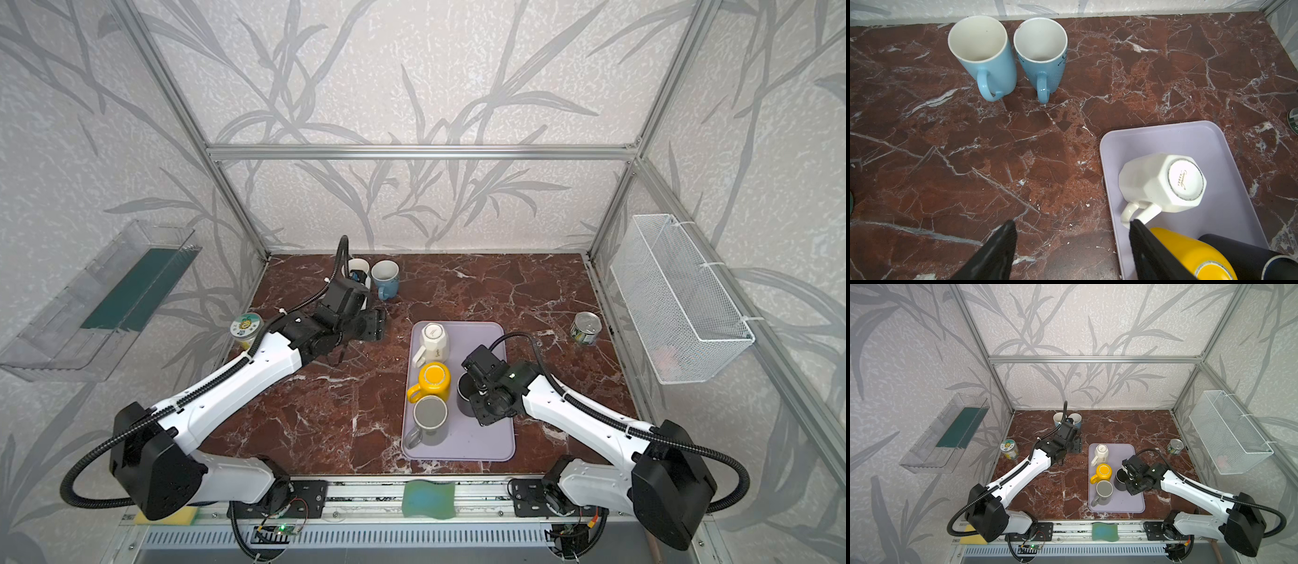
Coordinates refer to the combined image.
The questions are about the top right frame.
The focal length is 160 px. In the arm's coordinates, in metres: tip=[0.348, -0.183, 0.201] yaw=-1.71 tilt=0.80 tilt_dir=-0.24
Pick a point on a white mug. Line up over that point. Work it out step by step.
White mug: pixel (1163, 181)
Spot straight below the gripper: (1061, 208)
Gap right in the image ~ 0.119 m
Gap up in the image ~ 0.033 m
Image right, in the arm's axes = (cos(yaw), sin(yaw)) = (cos(-1.71), sin(-1.71)) = (-0.139, -0.990)
Image up, in the arm's axes = (-sin(yaw), cos(yaw)) = (0.990, -0.139)
Move = gap right * image right + gap up * image up = 0.119 * (-0.139, -0.990) + 0.033 * (0.990, -0.139) = (0.016, -0.122) m
Goal = tip + move = (0.348, -0.183) + (0.016, -0.122) = (0.364, -0.305) m
Length of the move = sqrt(0.016**2 + (-0.122)**2) = 0.123 m
Already lined up (within 0.02 m)? 0.123 >= 0.02, so no
